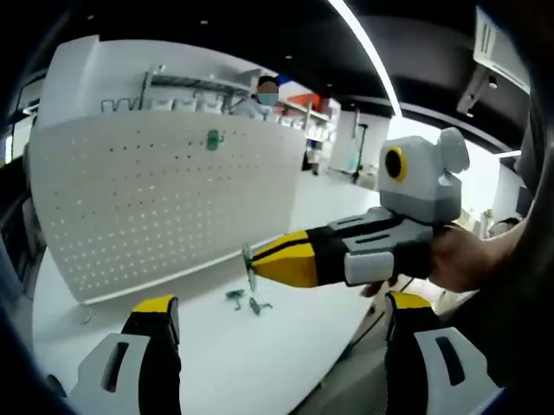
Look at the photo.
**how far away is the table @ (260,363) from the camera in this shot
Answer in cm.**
The table @ (260,363) sits about 23.3 centimetres away.

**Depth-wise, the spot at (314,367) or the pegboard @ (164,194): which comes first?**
The spot at (314,367), I think.

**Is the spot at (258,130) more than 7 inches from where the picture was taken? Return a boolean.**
true

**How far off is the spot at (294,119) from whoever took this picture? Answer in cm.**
That's 344.4 centimetres.

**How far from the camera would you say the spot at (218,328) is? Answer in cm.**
It's about 28.6 centimetres away.

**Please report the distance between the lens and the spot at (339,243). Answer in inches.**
The depth is 4.6 inches.

